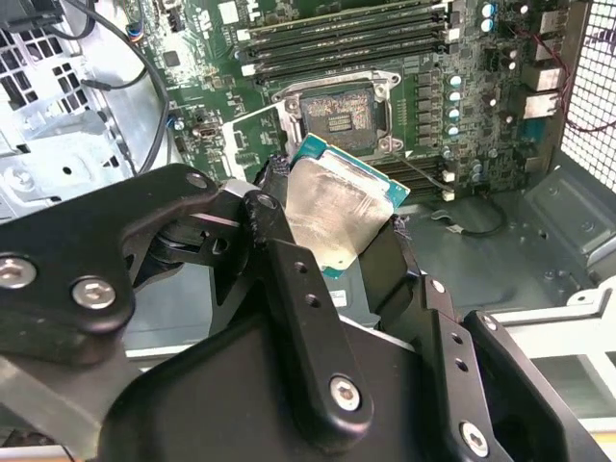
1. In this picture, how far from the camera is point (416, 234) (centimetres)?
Around 33.5 centimetres.
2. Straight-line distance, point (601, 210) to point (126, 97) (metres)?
Around 0.366 metres.
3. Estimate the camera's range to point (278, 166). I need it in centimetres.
Around 13.6 centimetres.
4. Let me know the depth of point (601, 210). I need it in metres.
Around 0.242 metres.
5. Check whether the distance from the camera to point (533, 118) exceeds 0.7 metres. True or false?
False.
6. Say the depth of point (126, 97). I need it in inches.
Around 12.7 inches.
